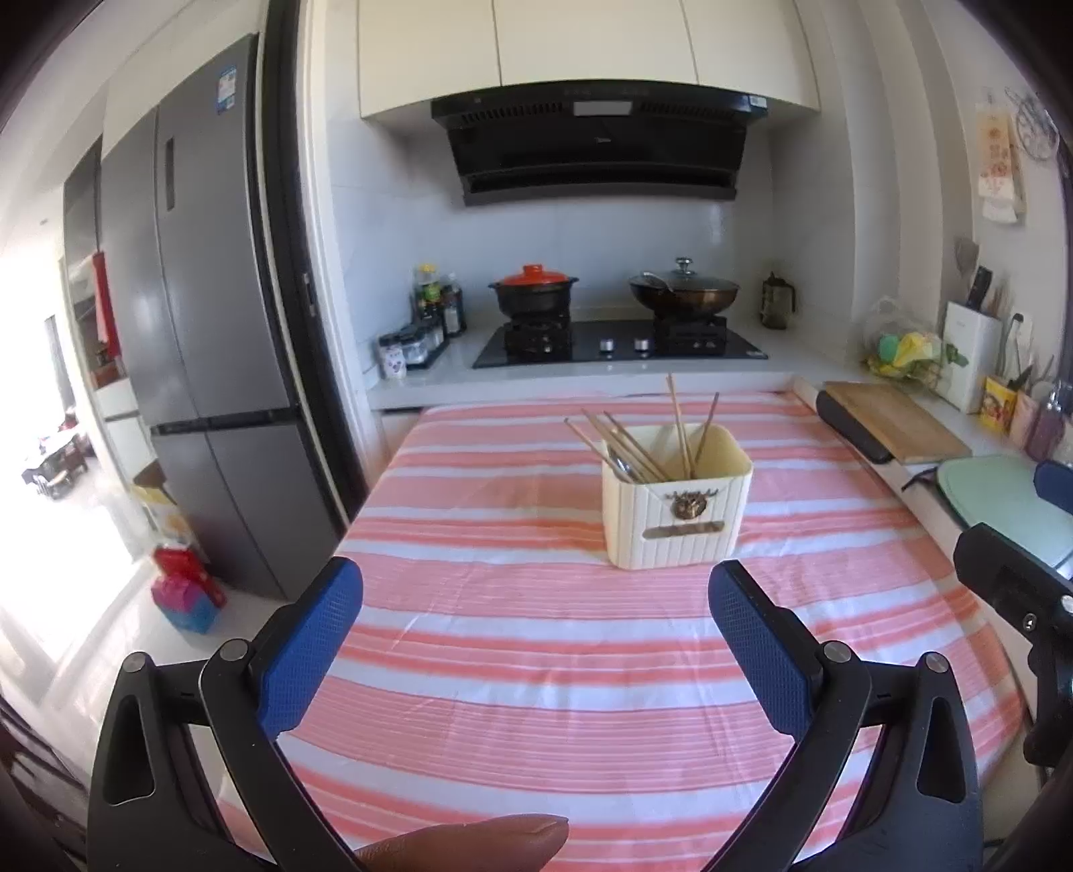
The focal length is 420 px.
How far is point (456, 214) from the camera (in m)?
1.240
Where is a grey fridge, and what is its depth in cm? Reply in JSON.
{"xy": [218, 331], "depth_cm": 82.1}
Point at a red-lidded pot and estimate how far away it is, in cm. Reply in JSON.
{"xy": [530, 292], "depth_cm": 103.3}
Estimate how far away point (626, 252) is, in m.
1.266
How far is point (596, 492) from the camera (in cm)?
60.2
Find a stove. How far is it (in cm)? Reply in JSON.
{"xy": [556, 340], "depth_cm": 110.4}
